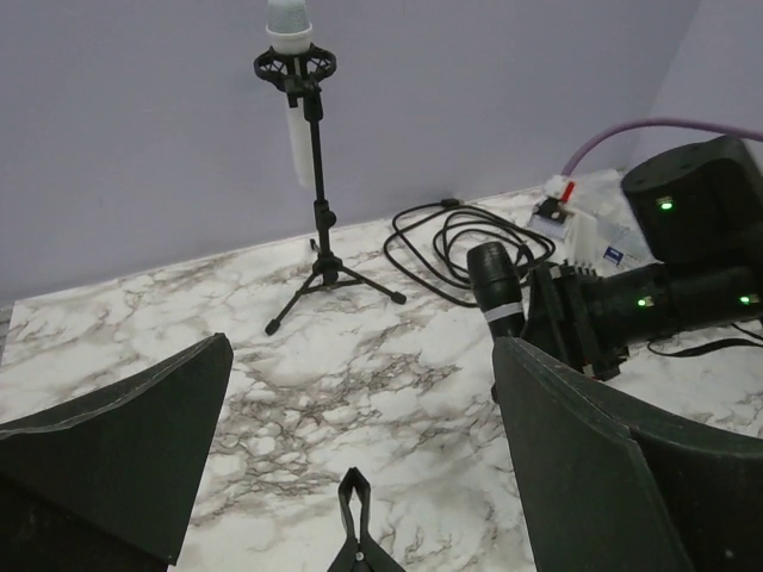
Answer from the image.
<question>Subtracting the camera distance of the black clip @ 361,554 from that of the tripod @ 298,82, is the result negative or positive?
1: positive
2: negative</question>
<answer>1</answer>
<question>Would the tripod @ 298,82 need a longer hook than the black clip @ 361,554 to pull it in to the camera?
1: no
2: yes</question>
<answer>2</answer>
